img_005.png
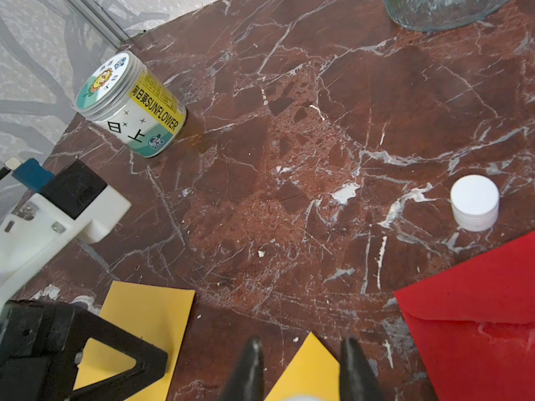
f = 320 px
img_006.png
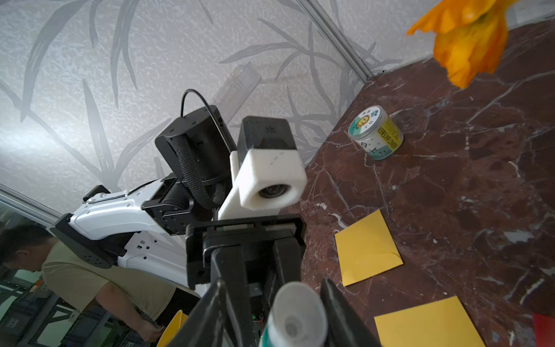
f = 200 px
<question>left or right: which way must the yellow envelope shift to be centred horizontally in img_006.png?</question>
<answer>left</answer>
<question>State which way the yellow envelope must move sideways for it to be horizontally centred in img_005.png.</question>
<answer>right</answer>
